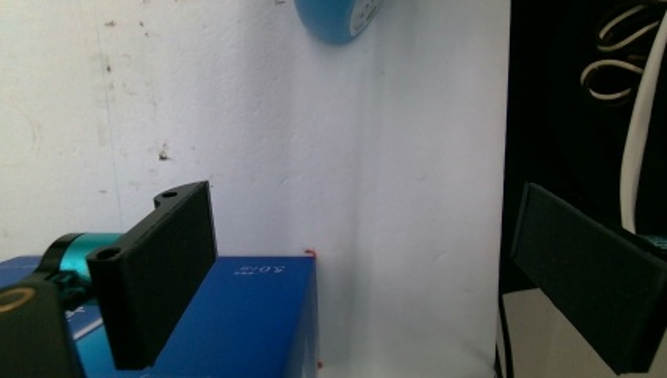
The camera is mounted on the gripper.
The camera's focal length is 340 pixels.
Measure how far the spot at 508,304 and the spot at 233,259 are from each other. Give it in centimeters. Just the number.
30.7
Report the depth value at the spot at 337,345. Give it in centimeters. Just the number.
27.5
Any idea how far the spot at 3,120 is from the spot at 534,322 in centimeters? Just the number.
53.4
